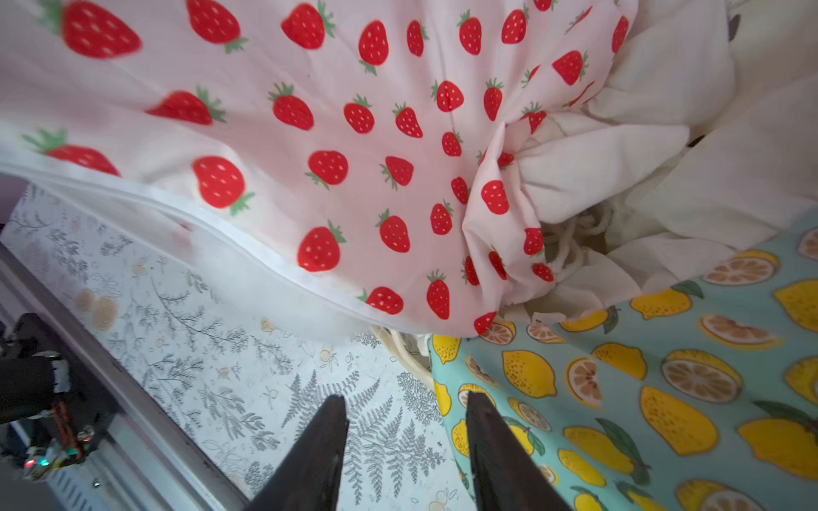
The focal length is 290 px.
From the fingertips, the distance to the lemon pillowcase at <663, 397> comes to 96 mm.
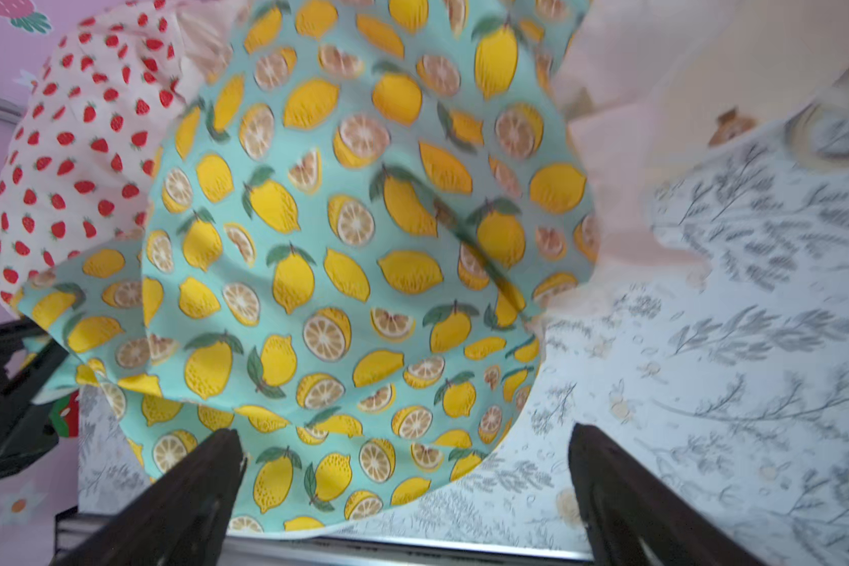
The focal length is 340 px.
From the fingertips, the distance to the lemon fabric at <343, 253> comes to 70 mm.
